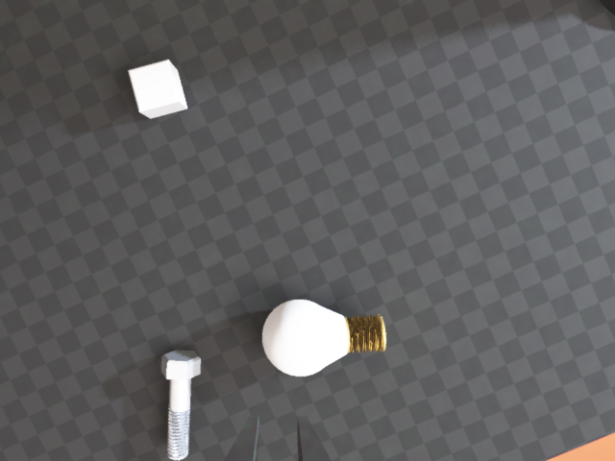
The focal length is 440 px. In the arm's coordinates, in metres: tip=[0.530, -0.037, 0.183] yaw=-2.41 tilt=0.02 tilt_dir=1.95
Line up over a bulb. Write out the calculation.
Bulb: at (316, 336)
Where the gripper would land: (280, 287)
Gap right in the picture ≈ 0.024 m
Gap up in the picture ≈ -0.021 m
Picture right, in the arm's axes = (cos(yaw), sin(yaw)) = (cos(-2.41), sin(-2.41)) = (-0.744, -0.668)
Picture up, in the arm's axes = (-sin(yaw), cos(yaw)) = (0.668, -0.744)
Move = gap right * picture right + gap up * picture up = 0.024 * (-0.744, -0.668) + (-0.021) * (0.668, -0.744) = (-0.032, 0.000) m
New position = tip + move = (0.530, -0.037) + (-0.032, 0.000) = (0.498, -0.037) m
Distance to move = sqrt((-0.032)^2 + 0.000^2) = 0.032 m
Lined up before the move (within 0.02 m)? 0.032 >= 0.02, so no
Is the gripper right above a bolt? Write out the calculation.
Bolt: at (180, 400)
Where the gripper would land: (280, 287)
Gap right in the picture ≈ -0.072 m
Gap up in the picture ≈ -0.079 m
Picture right, in the arm's axes = (cos(yaw), sin(yaw)) = (cos(-2.41), sin(-2.41)) = (-0.744, -0.668)
Picture up, in the arm's axes = (-sin(yaw), cos(yaw)) = (0.668, -0.744)
Move = gap right * picture right + gap up * picture up = -0.072 * (-0.744, -0.668) + (-0.079) * (0.668, -0.744) = (0.001, 0.107) m
New position = tip + move = (0.530, -0.037) + (0.001, 0.107) = (0.531, 0.070) m
Distance to move = sqrt(0.001^2 + 0.107^2) = 0.107 m
Lined up (within 0.02 m)? 0.107 >= 0.02, so no
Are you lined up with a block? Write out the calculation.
Block: at (158, 89)
Where the gripper would land: (280, 287)
Gap right in the picture ≈ -0.082 m
Gap up in the picture ≈ 0.139 m
Picture right, in the arm's axes = (cos(yaw), sin(yaw)) = (cos(-2.41), sin(-2.41)) = (-0.744, -0.668)
Picture up, in the arm's axes = (-sin(yaw), cos(yaw)) = (0.668, -0.744)
Move = gap right * picture right + gap up * picture up = -0.082 * (-0.744, -0.668) + 0.139 * (0.668, -0.744) = (0.154, -0.049) m
New position = tip + move = (0.530, -0.037) + (0.154, -0.049) = (0.684, -0.086) m
Distance to move = sqrt(0.154^2 + (-0.049)^2) = 0.162 m
Lined up (within 0.02 m)? 0.162 >= 0.02, so no
